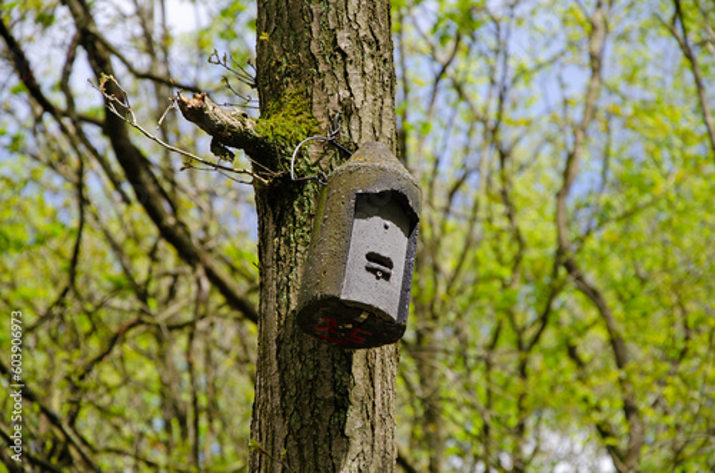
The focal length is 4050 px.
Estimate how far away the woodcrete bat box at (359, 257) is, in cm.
610.1
